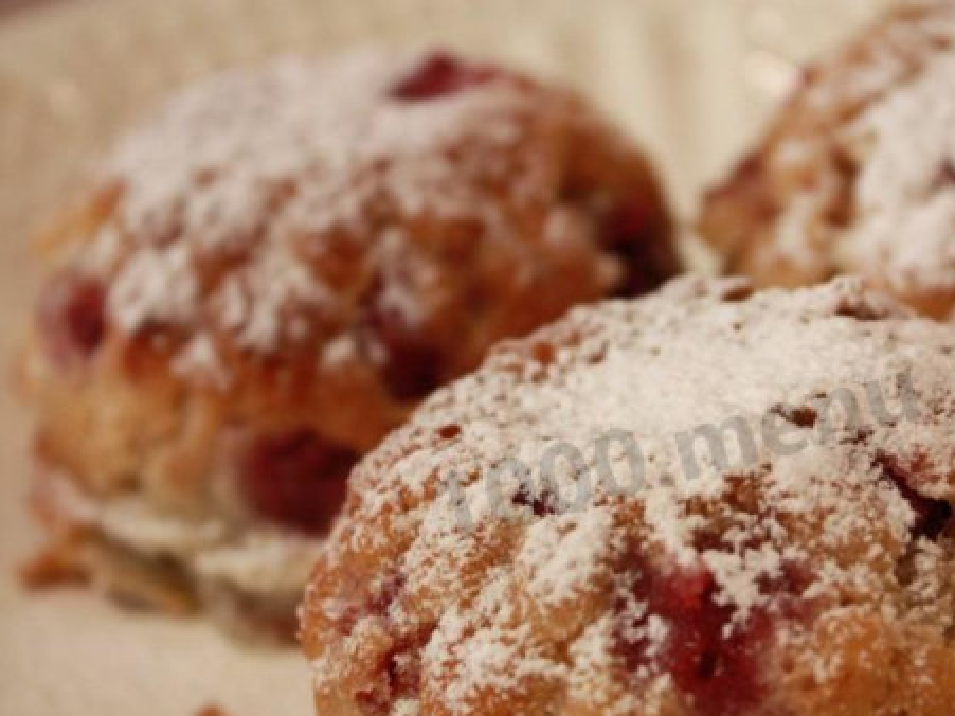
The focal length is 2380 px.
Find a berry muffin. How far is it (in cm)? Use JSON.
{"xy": [303, 301], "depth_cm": 23.6}
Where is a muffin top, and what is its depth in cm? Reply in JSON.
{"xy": [685, 481], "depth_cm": 18.1}
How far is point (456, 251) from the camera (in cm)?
24.1
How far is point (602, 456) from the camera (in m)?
0.185
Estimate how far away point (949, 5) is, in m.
0.252
